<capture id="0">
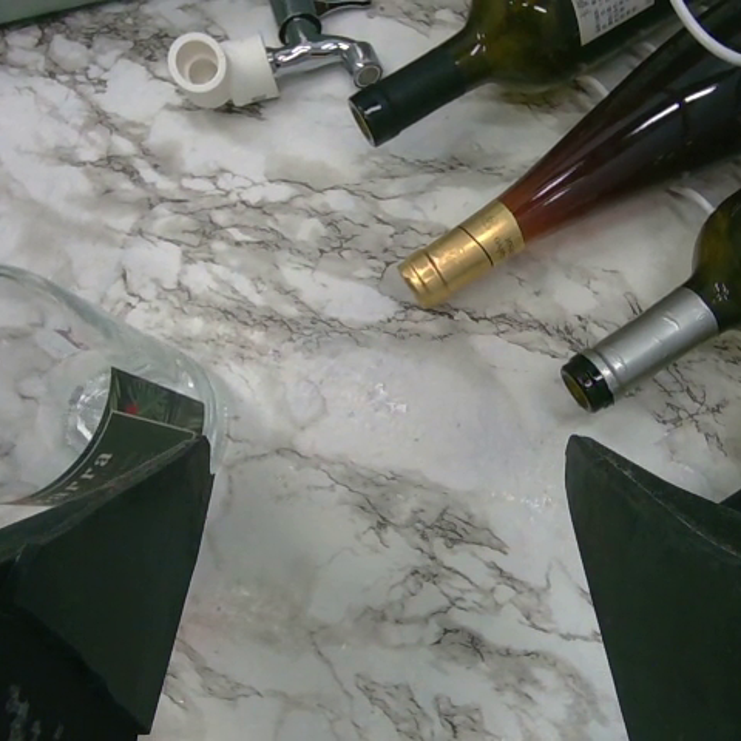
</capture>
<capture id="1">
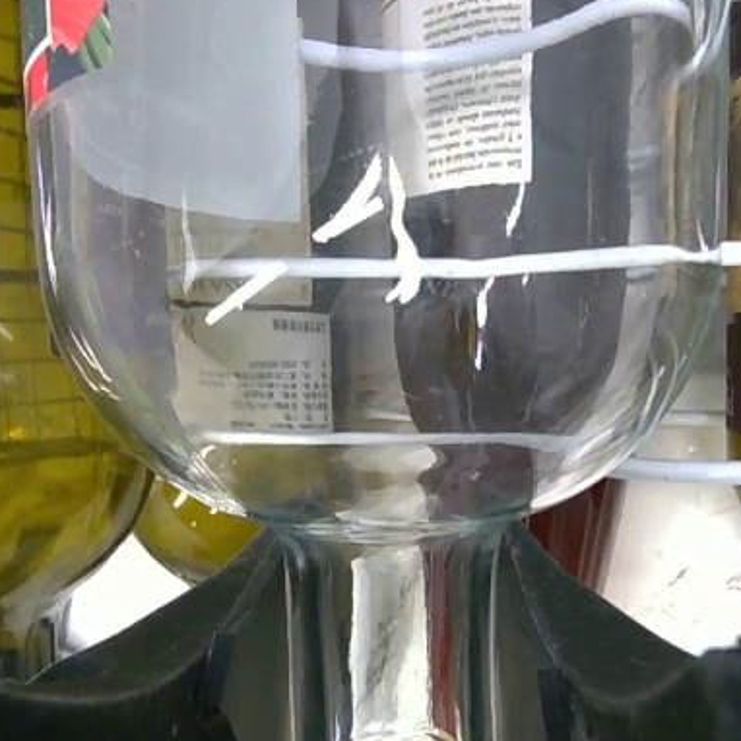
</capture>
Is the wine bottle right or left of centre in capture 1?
left

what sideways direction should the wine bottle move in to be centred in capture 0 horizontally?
left

